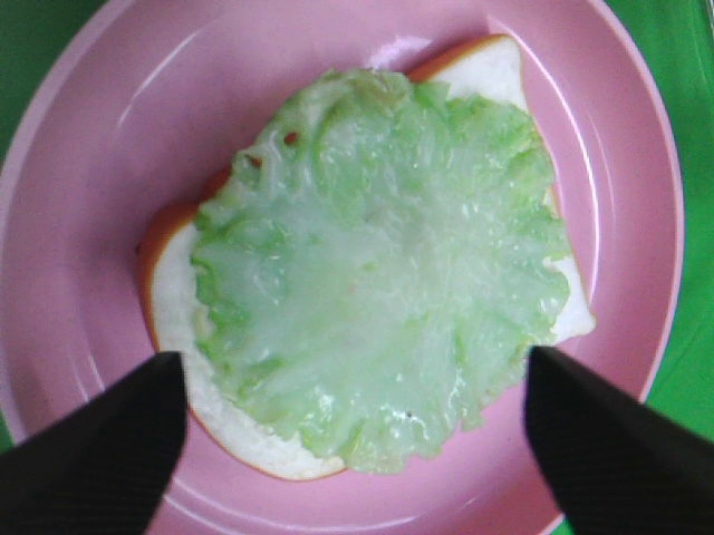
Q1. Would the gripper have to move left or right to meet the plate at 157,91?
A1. My answer: left.

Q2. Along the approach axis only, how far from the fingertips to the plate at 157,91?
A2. Around 42 millimeters to go.

